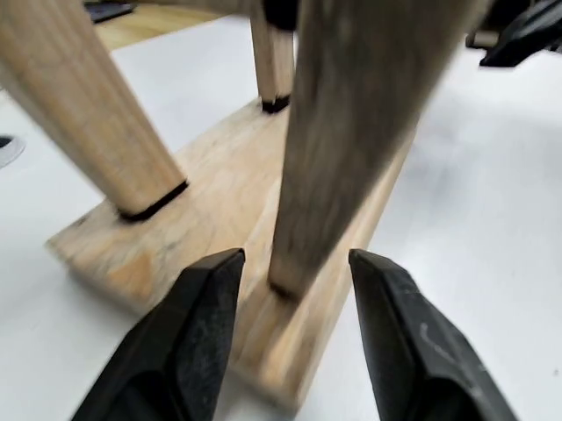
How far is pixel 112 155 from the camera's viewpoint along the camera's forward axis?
0.126 m

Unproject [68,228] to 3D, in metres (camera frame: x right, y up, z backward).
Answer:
(-0.122, 0.001, -0.146)

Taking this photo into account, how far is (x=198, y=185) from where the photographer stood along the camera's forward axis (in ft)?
0.564

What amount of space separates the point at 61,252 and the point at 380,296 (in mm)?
159

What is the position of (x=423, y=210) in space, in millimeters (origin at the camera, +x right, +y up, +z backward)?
(98, 14, -194)

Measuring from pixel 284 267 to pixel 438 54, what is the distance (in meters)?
0.078

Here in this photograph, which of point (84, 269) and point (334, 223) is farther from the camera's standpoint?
point (84, 269)

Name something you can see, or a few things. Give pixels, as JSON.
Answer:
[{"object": "leg", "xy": [351, 132]}]

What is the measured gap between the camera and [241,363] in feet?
0.336

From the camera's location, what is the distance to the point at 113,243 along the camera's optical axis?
0.448ft

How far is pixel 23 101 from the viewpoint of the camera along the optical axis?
0.100 metres

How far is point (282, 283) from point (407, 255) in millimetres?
92

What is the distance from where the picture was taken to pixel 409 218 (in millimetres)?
187

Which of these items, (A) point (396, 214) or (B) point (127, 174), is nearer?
(B) point (127, 174)

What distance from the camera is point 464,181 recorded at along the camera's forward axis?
21.9 centimetres

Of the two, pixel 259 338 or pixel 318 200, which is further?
pixel 259 338

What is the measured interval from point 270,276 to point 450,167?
19.9cm

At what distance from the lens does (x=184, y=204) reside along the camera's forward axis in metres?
0.160
